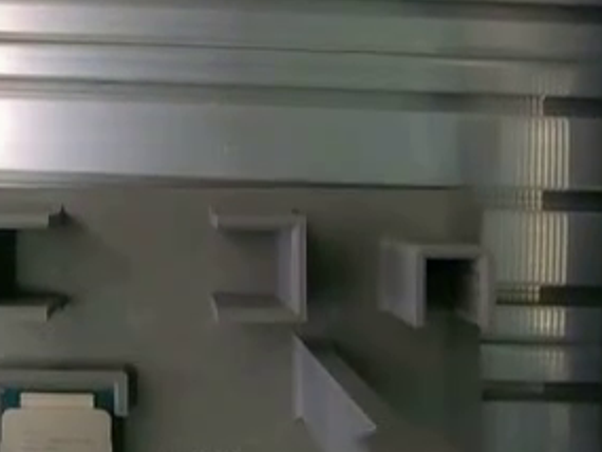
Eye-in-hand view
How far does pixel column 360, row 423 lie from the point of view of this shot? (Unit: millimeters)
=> ~243 millimeters
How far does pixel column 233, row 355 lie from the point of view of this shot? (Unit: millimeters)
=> ~344 millimeters
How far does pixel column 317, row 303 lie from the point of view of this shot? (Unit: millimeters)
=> ~349 millimeters
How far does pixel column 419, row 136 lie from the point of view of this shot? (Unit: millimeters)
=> ~357 millimeters
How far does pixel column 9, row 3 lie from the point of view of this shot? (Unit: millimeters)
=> ~327 millimeters
